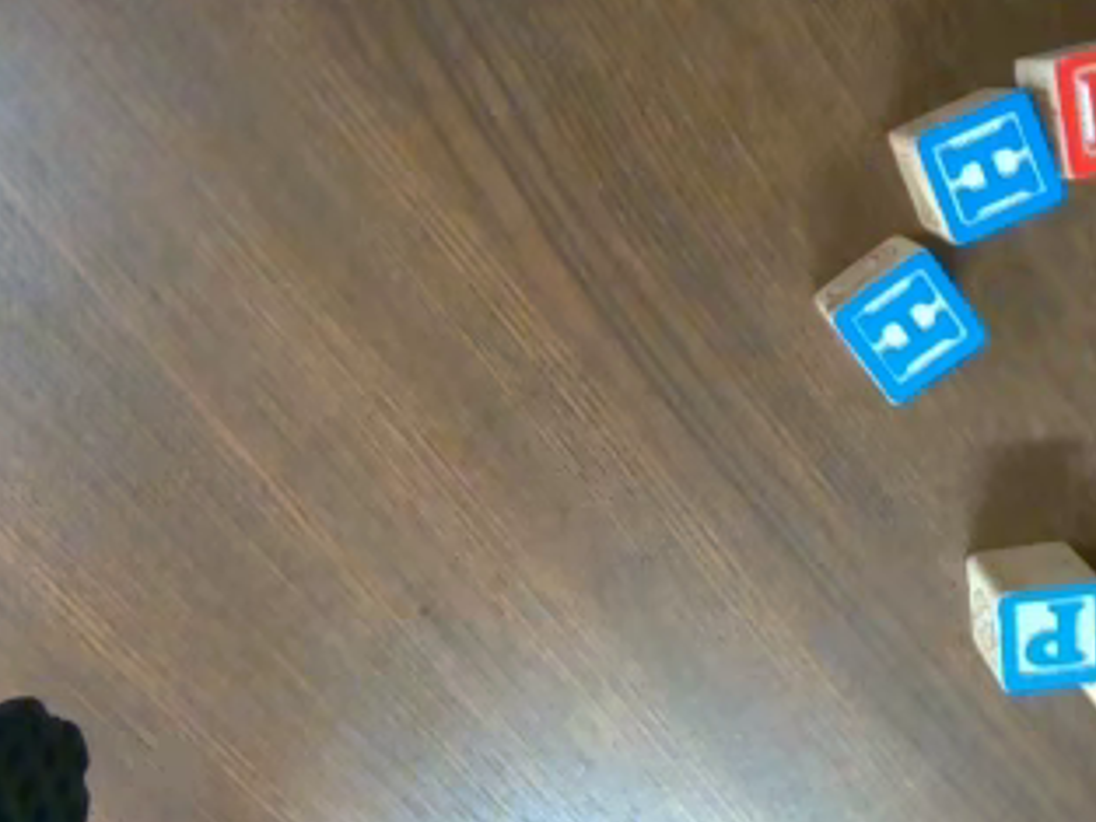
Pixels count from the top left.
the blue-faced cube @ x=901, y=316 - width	30 mm
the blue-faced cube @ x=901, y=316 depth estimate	290 mm
